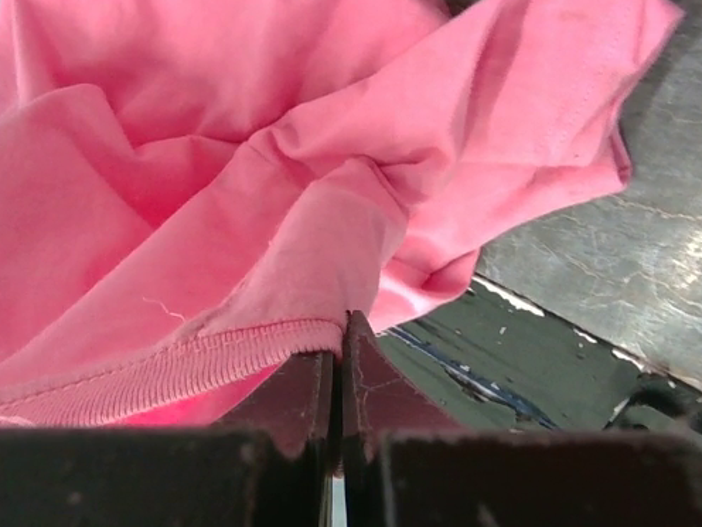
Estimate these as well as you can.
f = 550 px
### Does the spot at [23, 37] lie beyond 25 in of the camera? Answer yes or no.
no

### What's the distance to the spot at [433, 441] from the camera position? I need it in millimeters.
about 34 mm

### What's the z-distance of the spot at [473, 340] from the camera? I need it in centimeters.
about 29.2 cm

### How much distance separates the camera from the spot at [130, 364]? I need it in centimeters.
about 12.4 cm

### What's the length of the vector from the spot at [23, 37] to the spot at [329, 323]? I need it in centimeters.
about 23.3 cm

